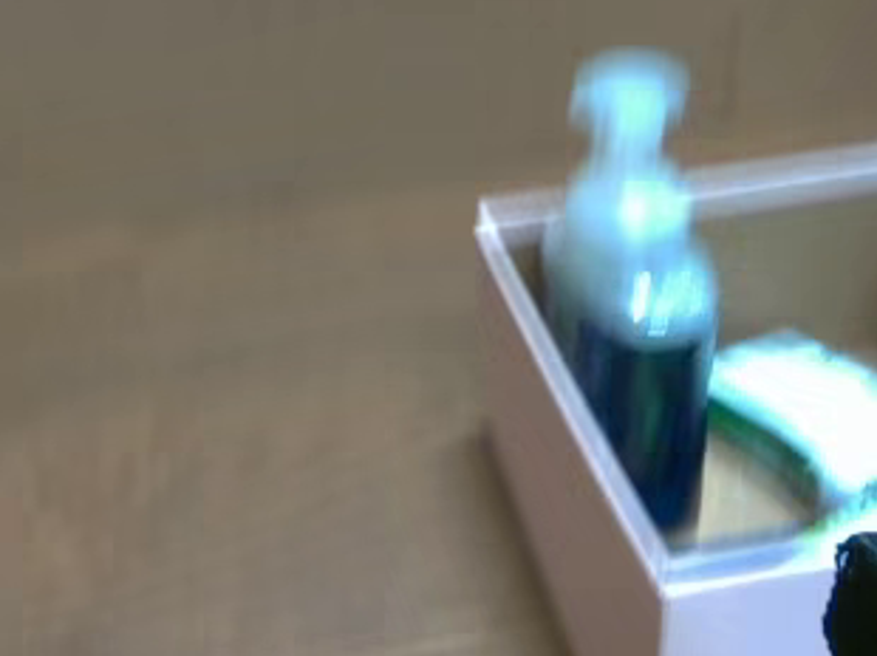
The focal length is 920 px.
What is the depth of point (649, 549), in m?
0.21
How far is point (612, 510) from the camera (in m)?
0.23
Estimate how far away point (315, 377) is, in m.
0.45
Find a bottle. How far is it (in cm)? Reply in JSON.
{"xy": [626, 264], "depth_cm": 29.8}
